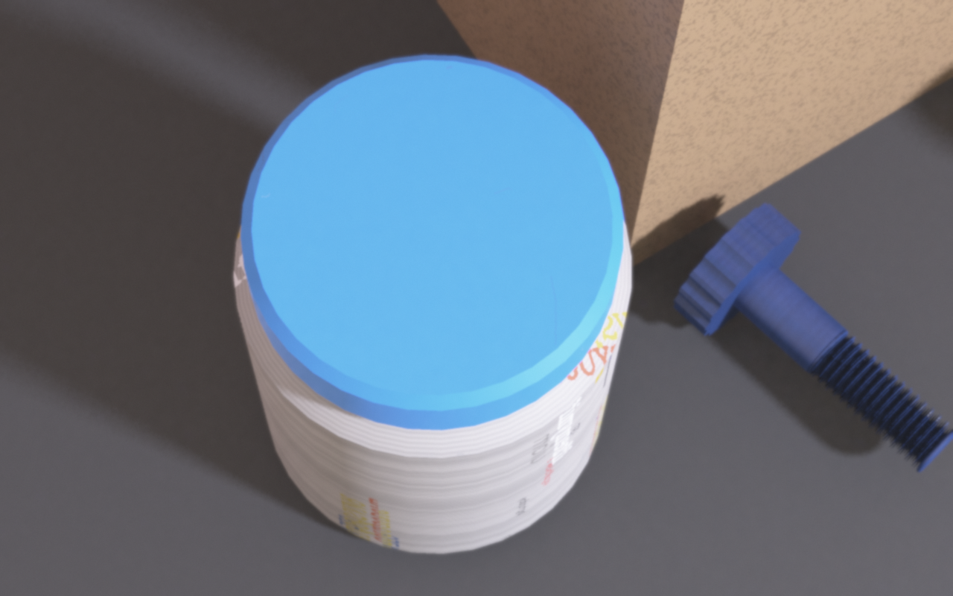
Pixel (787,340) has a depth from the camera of 17.0 in.
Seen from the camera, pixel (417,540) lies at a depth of 16.5 in.
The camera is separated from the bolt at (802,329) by 17.0 in.
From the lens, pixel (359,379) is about 13.7 in away.
